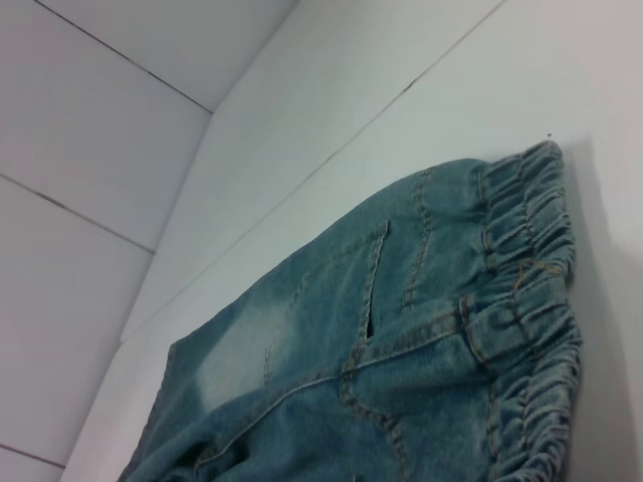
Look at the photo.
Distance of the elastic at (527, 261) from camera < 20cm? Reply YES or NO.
NO
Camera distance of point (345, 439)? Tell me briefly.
Approximately 31.4cm.
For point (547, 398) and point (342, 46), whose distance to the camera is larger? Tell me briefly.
The more distant is point (342, 46).
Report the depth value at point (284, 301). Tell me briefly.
It's 49.0cm away.
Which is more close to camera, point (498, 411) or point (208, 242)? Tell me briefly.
Point (498, 411) is nearer the lens.
